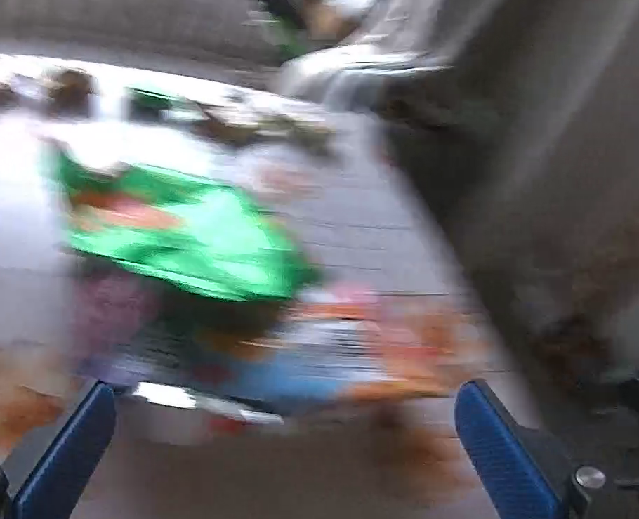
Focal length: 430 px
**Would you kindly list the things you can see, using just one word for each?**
Package, gripper, surface, fabric

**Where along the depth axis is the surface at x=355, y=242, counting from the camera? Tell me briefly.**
Somewhere near 437 mm.

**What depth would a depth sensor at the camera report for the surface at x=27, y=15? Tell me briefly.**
Looks like 1430 mm.

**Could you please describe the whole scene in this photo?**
The photo is quite blurry and shows a cluttered pale surface with a shiny green package and several colorful items, some of them blue, orange and purple. Two blue gripper pads edged in dark material reach in from the bottom corners. Greyish, fabric-like material fills much of the background at the top and right.

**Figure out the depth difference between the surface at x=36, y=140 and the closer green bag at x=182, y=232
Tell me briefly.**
Close to 89 mm.

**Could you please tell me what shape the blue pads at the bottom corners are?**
They look like long, flat rectangles set at an angle.

